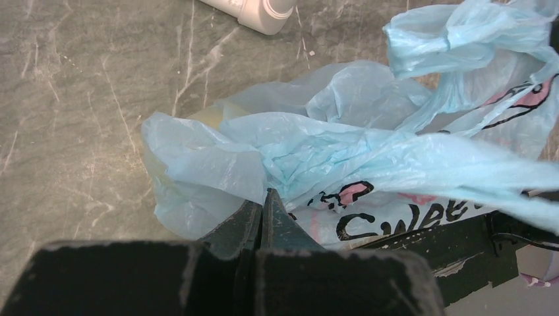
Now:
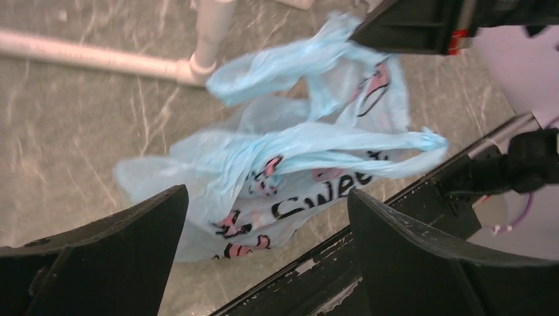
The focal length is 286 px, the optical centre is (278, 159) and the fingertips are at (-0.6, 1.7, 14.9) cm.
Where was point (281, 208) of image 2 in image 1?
[350, 227]
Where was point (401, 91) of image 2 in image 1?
[547, 122]
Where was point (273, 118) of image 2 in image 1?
[372, 96]
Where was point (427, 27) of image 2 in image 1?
out of view
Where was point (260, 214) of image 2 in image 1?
[321, 227]
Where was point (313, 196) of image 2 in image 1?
[393, 221]
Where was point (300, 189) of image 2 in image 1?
[377, 205]
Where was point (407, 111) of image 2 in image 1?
[541, 150]
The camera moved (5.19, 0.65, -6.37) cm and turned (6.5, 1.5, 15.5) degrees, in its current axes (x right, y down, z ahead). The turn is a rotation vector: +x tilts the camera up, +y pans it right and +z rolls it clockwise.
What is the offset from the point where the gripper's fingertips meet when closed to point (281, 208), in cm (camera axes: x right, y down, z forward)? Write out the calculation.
In image 1: (350, 227)
Lens distortion: small
Corrected for the turn = (350, 227) rotated by (-6.5, -1.5, -15.5) degrees = (364, 240)
Disparity in x = 364 - 281 = 83 px
Pixels from centre = 364 - 278 = 86 px
Depth = (focal length * move right - pixels from centre * move ahead) / disparity = (286 * 5.19 - 86 * (-6.37)) / 83 = (1484.34 - (-547.82)) / 83 = 2032.16 / 83 = 24.5 cm
Right of the camera = (x - centre x) * depth / focal length = (281 - 278) * 24.5 / 286 = 0.3 cm
Down from the camera = (y - centre y) * depth / focal length = (208 - 159) * 24.5 / 286 = 4.2 cm
From the fingertips = (right, down, depth) - fingertips = (0.3, 4.2, 24.5) - (-0.6, 1.7, 14.9) = (0.9, 2.5, 9.6) cm
Between the fingers? no
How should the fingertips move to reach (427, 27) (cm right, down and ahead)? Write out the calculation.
In image 1: out of view, so can't triangulate
Depth: about 24.7 cm
Right of the camera: about 13.0 cm
Down from the camera: about -11.6 cm
From the fingertips = (right, down, depth) - fingertips = (13.0, -11.6, 24.7) - (-0.6, 1.7, 14.9) = (13.6, -13.3, 9.8) cm
Between the fingers? no
